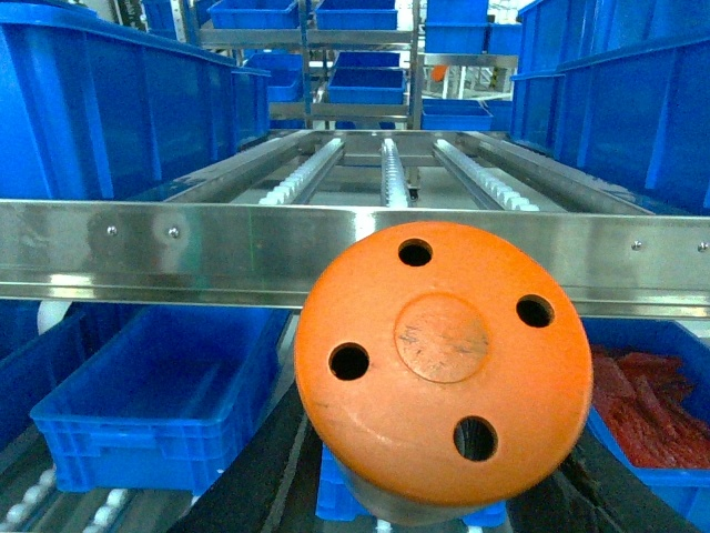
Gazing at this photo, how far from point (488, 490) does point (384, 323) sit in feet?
0.089

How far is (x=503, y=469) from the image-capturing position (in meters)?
0.062

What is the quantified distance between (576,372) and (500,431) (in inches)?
0.57

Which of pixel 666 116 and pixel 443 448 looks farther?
pixel 666 116

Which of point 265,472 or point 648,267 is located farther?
point 648,267

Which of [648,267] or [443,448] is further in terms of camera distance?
[648,267]

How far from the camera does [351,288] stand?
0.225 feet

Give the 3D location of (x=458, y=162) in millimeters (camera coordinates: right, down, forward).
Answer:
(186, -222, 872)

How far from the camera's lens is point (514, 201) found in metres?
0.548

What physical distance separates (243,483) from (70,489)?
88.7cm

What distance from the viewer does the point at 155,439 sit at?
26.76 inches

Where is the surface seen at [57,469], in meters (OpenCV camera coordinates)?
(-0.507, 0.320, 0.735)

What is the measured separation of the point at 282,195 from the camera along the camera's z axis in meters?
0.540

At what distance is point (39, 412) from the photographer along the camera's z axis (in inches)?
27.58

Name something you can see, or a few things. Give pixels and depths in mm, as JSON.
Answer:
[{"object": "orange cap", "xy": [444, 356], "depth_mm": 64}]

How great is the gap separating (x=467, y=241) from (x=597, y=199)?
19.89 inches

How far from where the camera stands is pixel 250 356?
33.91 inches

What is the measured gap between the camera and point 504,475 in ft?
0.203
